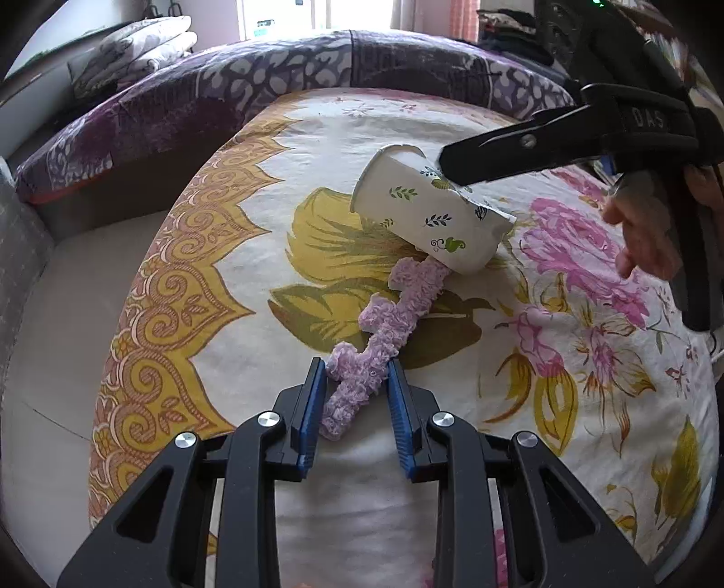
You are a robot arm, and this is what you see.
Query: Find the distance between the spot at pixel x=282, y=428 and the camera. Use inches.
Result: The camera is 3.0 inches from the spot at pixel x=282, y=428.
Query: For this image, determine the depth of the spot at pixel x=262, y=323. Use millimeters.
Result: About 138 millimeters from the camera.
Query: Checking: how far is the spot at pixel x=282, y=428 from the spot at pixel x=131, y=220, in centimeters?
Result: Approximately 86.1 centimeters.
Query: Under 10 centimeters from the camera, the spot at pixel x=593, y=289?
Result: no
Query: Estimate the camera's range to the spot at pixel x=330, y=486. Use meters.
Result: It's 0.098 meters away.
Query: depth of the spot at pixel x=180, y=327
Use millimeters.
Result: 133 millimeters.
